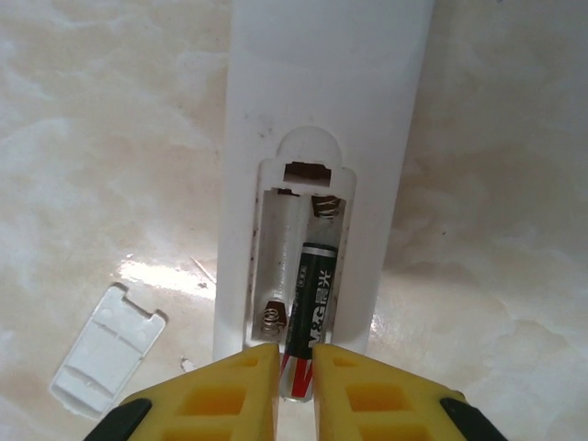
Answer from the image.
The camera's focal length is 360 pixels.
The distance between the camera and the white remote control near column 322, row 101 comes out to three inches.
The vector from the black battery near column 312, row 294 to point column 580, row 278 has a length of three inches.
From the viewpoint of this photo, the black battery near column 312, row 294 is four inches away.
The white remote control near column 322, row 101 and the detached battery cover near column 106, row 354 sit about five inches from each other.
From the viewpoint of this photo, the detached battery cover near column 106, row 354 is six inches away.
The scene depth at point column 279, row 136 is four inches.
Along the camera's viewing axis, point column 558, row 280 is four inches out.
